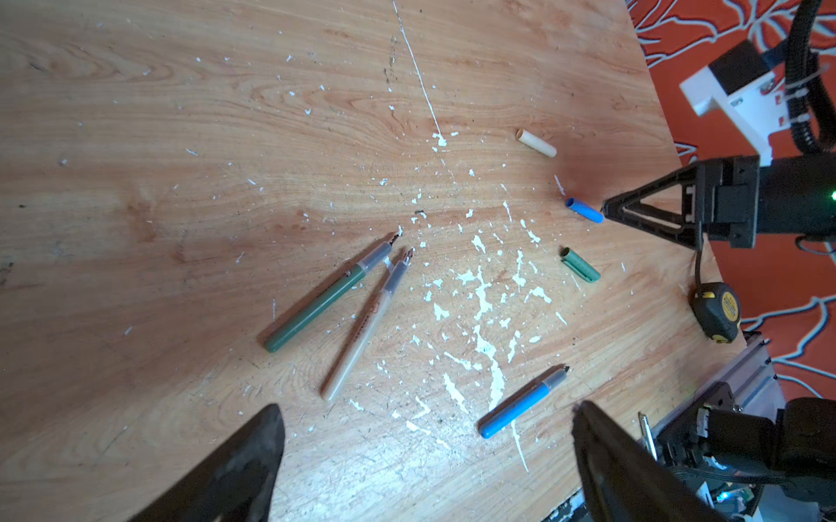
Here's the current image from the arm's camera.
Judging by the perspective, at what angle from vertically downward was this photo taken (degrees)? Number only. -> 28
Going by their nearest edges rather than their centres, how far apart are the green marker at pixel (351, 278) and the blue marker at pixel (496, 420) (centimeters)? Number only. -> 15
